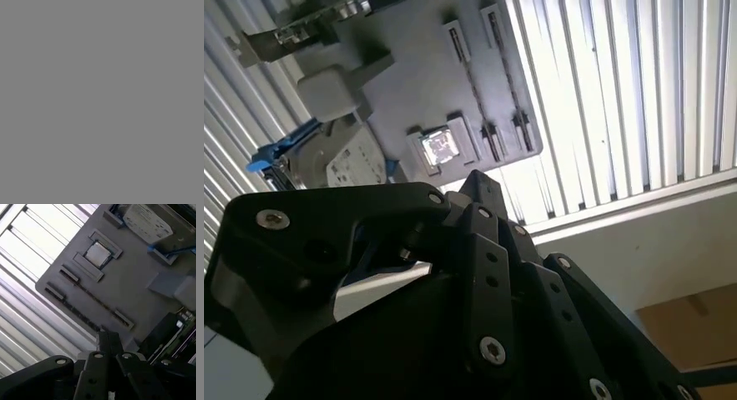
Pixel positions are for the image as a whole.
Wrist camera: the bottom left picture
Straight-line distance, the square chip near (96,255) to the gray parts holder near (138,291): 0.090 meters.
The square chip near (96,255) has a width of 0.034 meters.
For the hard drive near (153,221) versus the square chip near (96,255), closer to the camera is the hard drive.
